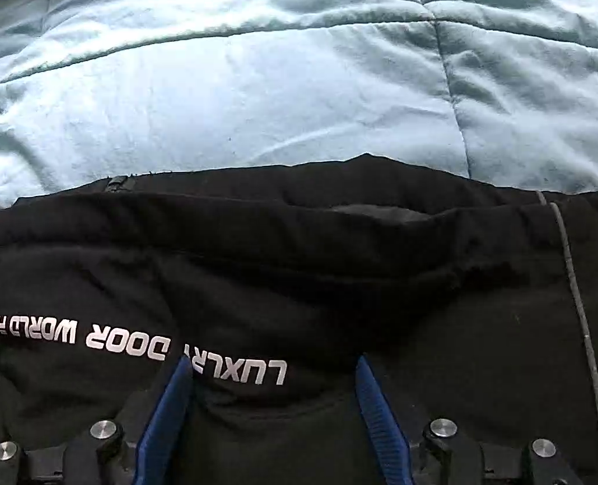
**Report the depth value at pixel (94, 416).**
~0.098 m

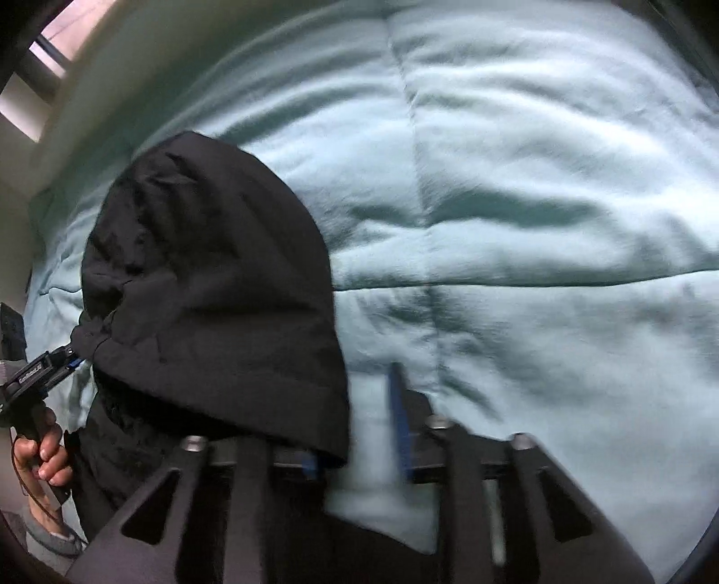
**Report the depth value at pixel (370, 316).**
~0.142 m

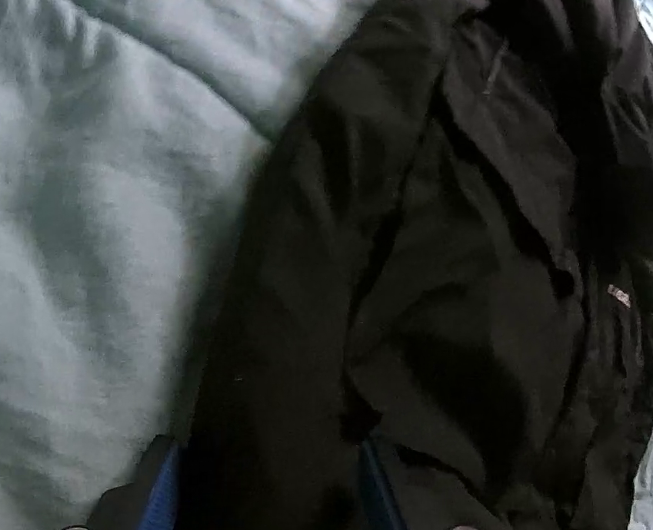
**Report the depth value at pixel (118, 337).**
~0.106 m

